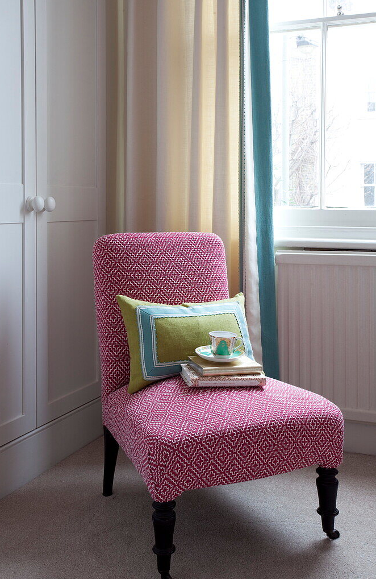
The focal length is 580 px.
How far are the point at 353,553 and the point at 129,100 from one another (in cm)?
186

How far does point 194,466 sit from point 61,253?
3.56ft

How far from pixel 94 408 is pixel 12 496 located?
1.83ft

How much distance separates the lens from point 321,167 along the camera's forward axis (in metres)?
2.39

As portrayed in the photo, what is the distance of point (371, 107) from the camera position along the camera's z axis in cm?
232

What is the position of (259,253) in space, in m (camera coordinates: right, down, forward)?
(0.29, -0.14, 2.31)

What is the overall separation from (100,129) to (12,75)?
0.55m

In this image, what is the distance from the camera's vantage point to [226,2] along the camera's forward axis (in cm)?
225

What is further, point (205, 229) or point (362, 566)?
point (205, 229)

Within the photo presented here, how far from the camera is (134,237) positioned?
2.00 metres

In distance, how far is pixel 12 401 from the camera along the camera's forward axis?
78.1 inches

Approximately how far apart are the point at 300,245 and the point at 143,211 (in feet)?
2.23

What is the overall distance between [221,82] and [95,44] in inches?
21.2

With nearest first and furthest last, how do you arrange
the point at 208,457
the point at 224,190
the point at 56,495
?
the point at 208,457 → the point at 56,495 → the point at 224,190

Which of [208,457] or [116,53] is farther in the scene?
[116,53]

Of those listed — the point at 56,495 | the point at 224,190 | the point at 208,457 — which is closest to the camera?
the point at 208,457

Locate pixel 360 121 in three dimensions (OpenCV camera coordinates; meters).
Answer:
(0.70, -0.67, 2.34)

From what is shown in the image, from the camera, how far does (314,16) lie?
2.35 meters

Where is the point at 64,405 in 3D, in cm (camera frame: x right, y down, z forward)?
(-48, 45, 225)

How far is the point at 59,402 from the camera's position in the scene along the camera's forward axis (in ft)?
7.28

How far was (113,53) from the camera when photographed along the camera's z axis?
2464 millimetres

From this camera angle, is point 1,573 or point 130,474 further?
point 130,474

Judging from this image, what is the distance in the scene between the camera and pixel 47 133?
210 cm
